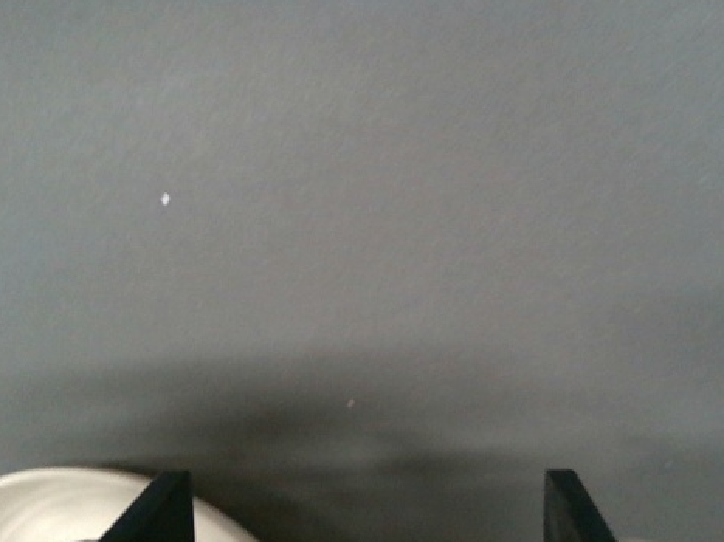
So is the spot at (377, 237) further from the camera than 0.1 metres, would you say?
yes
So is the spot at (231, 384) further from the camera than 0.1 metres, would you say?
yes
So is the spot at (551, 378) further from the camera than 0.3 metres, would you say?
no
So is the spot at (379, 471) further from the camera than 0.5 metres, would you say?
no
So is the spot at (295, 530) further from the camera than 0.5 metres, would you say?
no
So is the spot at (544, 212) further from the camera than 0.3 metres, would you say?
no
